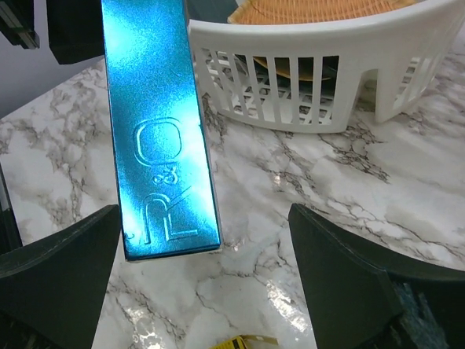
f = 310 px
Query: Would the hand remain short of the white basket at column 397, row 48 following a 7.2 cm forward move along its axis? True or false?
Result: true
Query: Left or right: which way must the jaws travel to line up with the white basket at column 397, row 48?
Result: right
